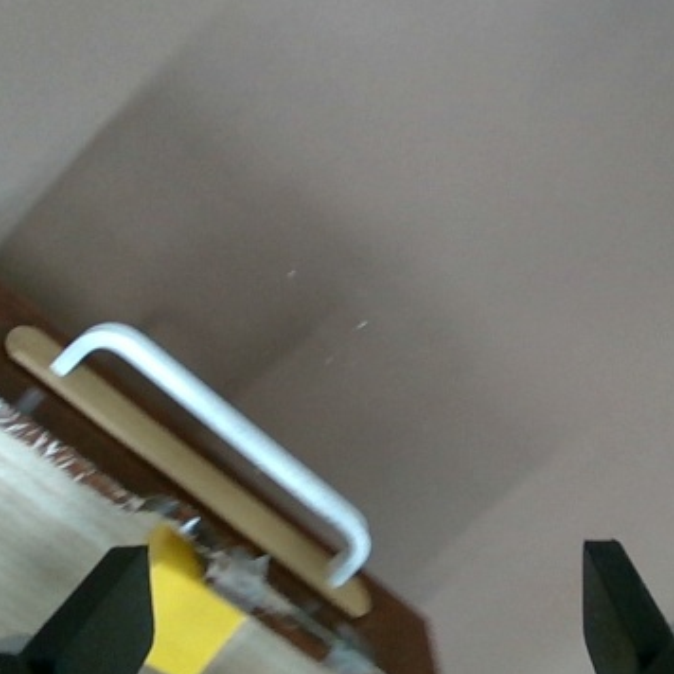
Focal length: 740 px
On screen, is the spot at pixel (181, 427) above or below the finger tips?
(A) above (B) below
A

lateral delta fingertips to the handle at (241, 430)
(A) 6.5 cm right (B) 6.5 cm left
B

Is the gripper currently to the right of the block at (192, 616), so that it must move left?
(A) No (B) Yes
B

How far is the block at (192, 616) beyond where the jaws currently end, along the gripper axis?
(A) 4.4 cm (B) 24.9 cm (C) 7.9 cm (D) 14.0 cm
D

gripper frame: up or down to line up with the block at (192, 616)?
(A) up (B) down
B

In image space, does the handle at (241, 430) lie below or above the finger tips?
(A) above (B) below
A

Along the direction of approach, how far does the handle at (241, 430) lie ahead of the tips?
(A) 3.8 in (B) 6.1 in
B

